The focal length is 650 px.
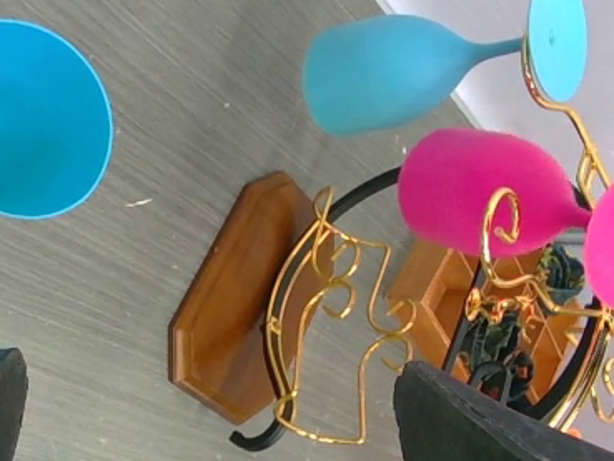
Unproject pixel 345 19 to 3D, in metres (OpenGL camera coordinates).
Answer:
(0.036, 0.209, -0.679)

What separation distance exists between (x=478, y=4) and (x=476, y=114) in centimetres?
17.6

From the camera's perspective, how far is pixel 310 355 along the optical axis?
0.65 metres

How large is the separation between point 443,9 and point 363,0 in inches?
3.81

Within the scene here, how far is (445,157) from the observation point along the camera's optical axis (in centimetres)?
39.4

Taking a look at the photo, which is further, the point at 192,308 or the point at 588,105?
the point at 588,105

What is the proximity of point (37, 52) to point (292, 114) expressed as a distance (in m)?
0.36

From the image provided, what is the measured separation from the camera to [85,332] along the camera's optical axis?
1.513 feet

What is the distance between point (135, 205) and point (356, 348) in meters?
0.31

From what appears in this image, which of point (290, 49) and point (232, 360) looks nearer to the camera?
point (232, 360)

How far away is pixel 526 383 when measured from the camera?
837 millimetres

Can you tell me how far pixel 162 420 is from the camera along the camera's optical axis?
0.51 meters

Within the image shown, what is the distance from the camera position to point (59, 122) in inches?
12.10

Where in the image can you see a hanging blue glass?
(401,64)

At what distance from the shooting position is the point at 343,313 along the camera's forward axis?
66.1 cm

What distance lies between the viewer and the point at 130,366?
49.0 cm

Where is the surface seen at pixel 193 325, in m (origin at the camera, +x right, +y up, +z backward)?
(-0.092, -0.077, -0.521)

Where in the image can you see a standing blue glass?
(2, 122)

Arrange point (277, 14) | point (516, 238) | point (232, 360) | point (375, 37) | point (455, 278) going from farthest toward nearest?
1. point (455, 278)
2. point (277, 14)
3. point (232, 360)
4. point (375, 37)
5. point (516, 238)
